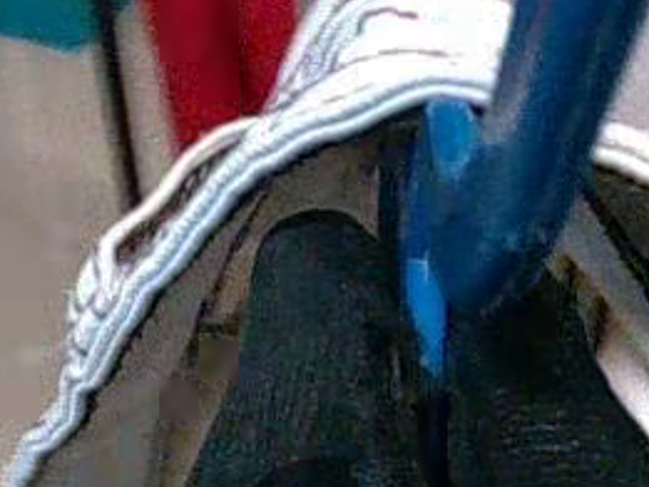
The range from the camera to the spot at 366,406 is 6.5 cm.
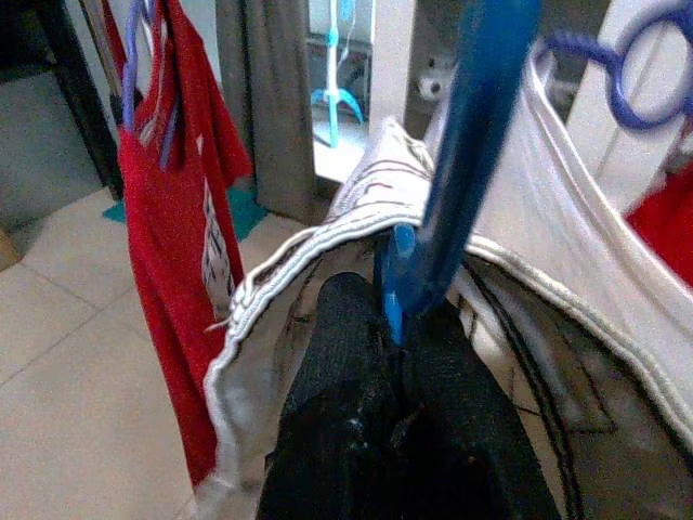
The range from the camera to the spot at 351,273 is 8.5 cm.
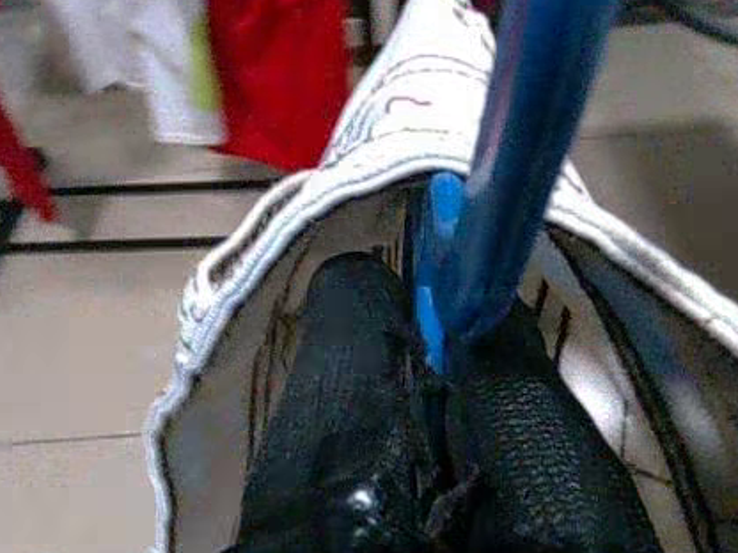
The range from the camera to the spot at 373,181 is 8.4 cm.
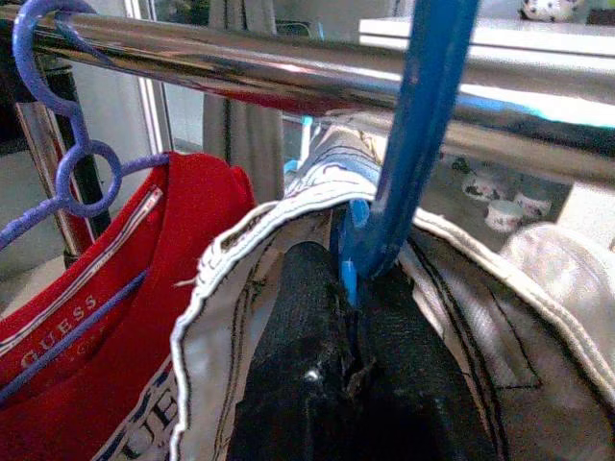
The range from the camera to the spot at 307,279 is 7.3 cm.
